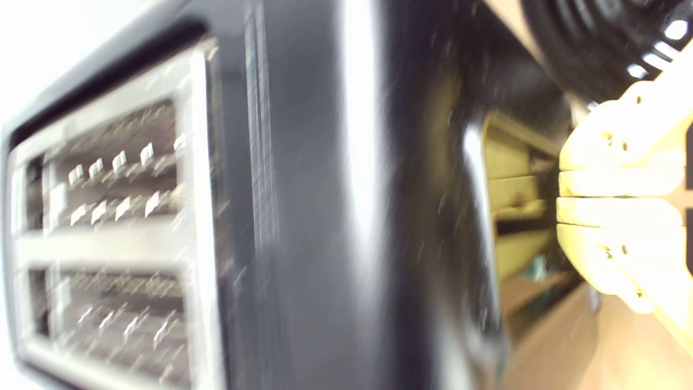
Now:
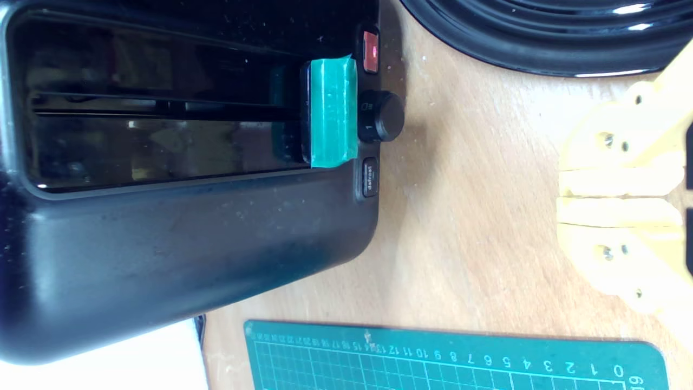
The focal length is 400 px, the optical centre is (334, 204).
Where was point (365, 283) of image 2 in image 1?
out of view
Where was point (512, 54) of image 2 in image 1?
out of view
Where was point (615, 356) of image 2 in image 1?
out of view
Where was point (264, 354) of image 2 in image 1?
out of view
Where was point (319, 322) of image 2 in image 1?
out of view
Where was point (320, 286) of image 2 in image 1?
out of view
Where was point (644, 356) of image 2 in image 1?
out of view
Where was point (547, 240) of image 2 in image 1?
out of view
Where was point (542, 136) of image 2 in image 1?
out of view
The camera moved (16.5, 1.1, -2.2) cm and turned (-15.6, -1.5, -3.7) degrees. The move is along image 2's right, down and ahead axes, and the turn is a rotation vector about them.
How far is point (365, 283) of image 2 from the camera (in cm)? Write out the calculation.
Same point in image 1: out of view, so can't triangulate
Depth ≈ 40.2 cm
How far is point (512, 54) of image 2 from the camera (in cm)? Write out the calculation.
Same point in image 1: out of view, so can't triangulate
Depth ≈ 26.3 cm
